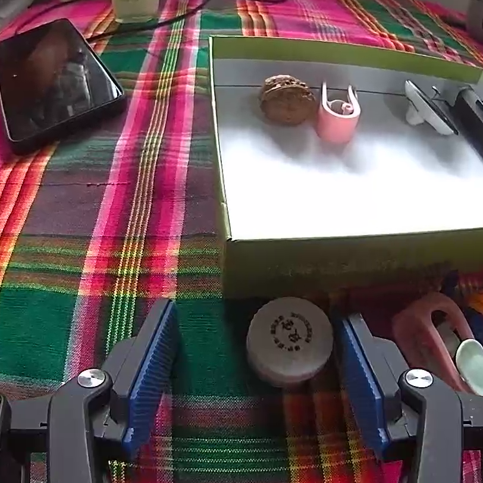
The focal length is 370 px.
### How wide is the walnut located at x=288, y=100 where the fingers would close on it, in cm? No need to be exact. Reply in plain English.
The span of the walnut located at x=288, y=100 from edge to edge is 3 centimeters.

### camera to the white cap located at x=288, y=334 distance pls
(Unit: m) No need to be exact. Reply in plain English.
In camera coordinates, the white cap located at x=288, y=334 has a depth of 0.11 meters.

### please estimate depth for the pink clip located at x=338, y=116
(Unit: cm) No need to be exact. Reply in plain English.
From the lens, the pink clip located at x=338, y=116 is about 18 centimeters away.

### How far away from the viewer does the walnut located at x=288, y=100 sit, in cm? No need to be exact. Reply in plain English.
Measured from the camera, the walnut located at x=288, y=100 is 18 centimeters away.

